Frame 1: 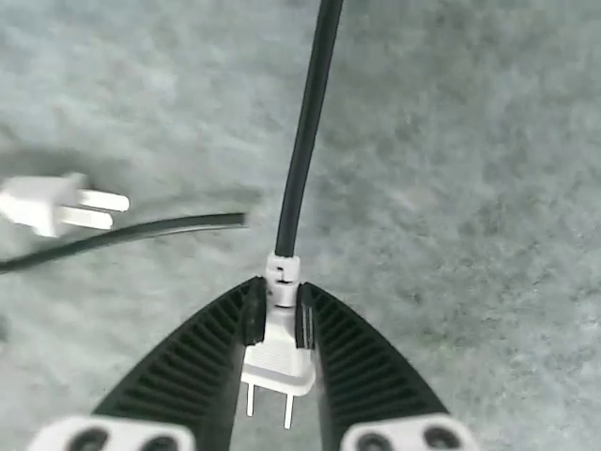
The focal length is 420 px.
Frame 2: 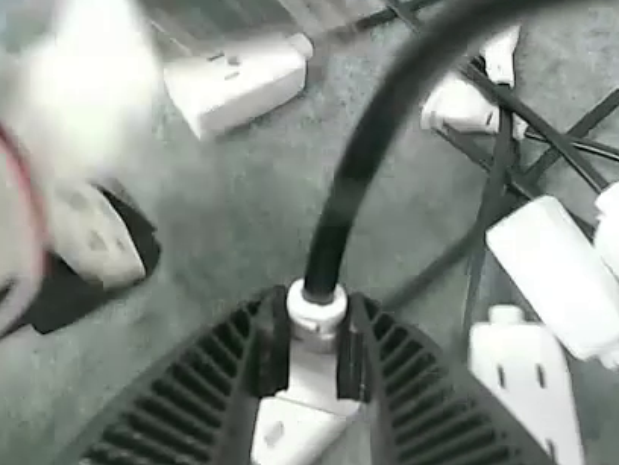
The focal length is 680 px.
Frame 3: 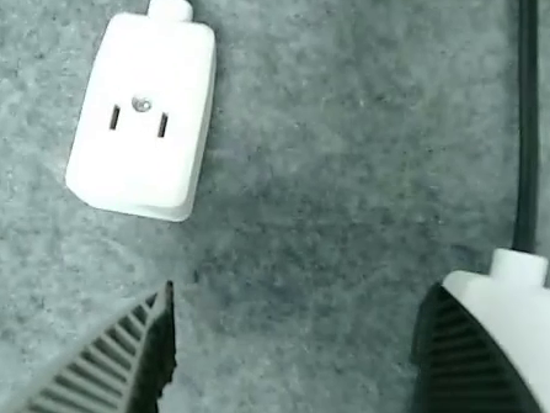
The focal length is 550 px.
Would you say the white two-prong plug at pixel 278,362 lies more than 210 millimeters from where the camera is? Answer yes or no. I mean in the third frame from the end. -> no
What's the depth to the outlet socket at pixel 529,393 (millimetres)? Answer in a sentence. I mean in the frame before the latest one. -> From the look of it, the outlet socket at pixel 529,393 is 204 millimeters from the camera.
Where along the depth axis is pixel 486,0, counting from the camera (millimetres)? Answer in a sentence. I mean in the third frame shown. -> The distance between the lens and pixel 486,0 is 160 millimeters.
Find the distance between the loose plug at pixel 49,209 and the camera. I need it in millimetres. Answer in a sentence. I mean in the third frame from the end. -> The scene depth at the loose plug at pixel 49,209 is 136 millimeters.
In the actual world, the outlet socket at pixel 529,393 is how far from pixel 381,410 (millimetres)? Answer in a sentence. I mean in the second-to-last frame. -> The estimated distance from pixel 381,410 to the outlet socket at pixel 529,393 is 120 millimeters.
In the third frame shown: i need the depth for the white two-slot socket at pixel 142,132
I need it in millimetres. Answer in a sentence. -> The range from the camera to the white two-slot socket at pixel 142,132 is 131 millimeters.
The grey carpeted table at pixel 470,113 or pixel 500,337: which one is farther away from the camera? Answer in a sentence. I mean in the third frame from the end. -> Of the grey carpeted table at pixel 470,113 and pixel 500,337, the one farther from the camera is pixel 500,337.
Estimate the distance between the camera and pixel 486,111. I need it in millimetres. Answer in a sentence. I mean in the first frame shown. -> Pixel 486,111 has a depth from the camera of 137 millimeters.
